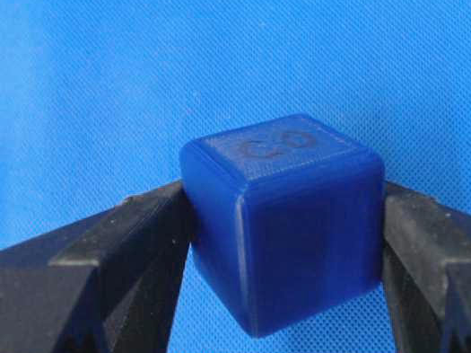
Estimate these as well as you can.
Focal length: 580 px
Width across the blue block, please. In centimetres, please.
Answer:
4.9
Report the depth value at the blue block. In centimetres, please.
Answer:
11.8
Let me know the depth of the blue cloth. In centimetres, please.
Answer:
19.7
